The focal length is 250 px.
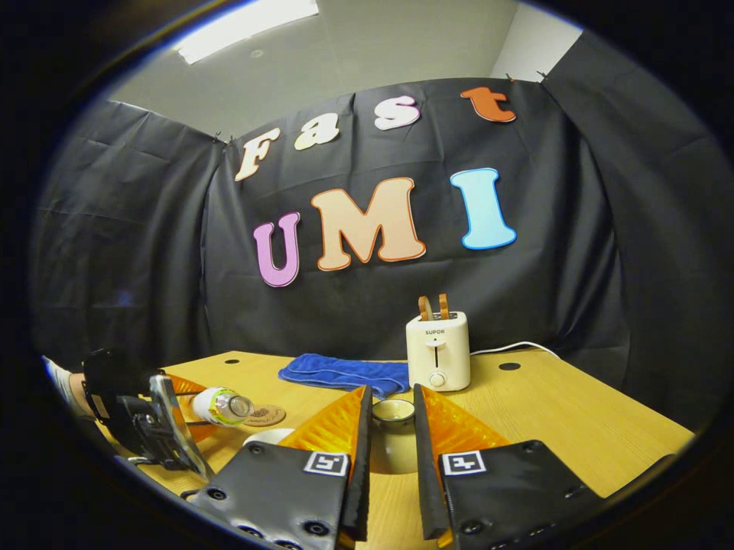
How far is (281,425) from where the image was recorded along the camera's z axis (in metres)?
0.335

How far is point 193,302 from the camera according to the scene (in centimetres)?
98.0

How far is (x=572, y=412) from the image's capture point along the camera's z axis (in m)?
0.221

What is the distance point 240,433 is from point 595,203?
42.51 inches

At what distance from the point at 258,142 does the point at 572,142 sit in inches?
61.89

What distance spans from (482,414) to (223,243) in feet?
4.005

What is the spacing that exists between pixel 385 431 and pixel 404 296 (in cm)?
66.7

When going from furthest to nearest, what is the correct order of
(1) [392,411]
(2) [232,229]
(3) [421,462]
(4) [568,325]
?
1. (2) [232,229]
2. (4) [568,325]
3. (1) [392,411]
4. (3) [421,462]

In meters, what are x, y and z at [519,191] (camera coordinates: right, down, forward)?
(0.481, -0.314, 0.641)

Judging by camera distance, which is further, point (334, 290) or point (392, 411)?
point (334, 290)

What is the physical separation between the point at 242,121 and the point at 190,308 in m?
1.510

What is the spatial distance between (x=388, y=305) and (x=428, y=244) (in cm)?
25.8

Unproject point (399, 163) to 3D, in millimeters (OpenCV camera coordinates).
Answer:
(111, -478, 834)

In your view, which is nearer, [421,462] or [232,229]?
[421,462]

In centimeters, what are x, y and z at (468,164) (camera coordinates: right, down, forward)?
(34.6, -45.0, 74.0)

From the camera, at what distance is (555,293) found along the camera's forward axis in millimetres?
542

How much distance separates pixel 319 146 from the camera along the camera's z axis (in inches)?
38.55

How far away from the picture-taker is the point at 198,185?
3.613ft

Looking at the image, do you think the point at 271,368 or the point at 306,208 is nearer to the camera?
the point at 271,368

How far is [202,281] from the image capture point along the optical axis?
1.051m

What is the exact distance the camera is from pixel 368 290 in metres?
0.804

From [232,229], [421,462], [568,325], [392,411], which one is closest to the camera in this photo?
[421,462]

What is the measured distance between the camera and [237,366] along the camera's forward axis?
702mm
